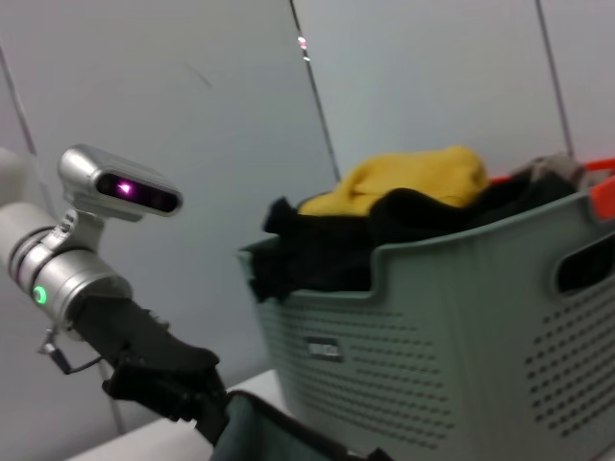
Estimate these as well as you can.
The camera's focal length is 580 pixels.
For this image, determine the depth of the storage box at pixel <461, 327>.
38.6 cm
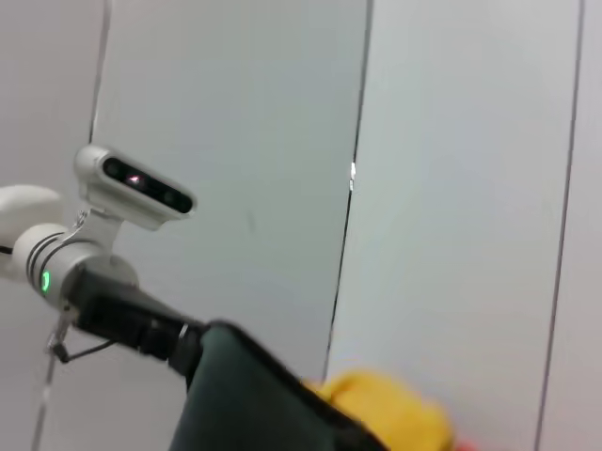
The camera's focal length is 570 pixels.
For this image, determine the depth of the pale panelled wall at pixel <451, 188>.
74.0 cm
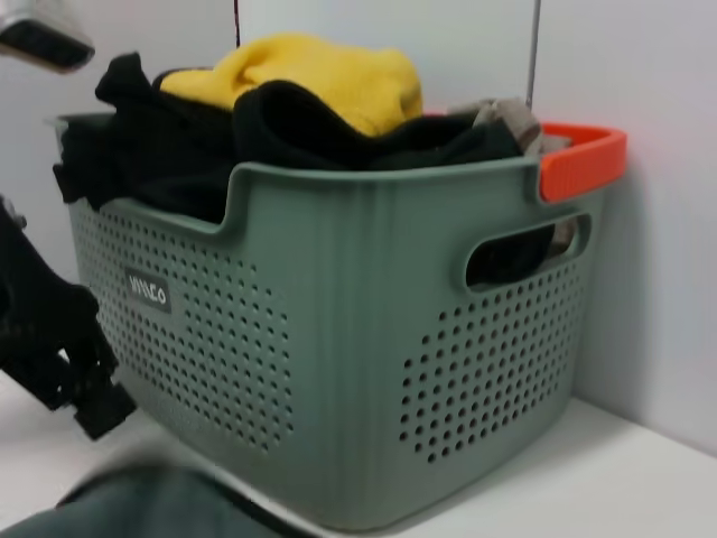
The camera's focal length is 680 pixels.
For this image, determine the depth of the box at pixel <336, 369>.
33.2 cm
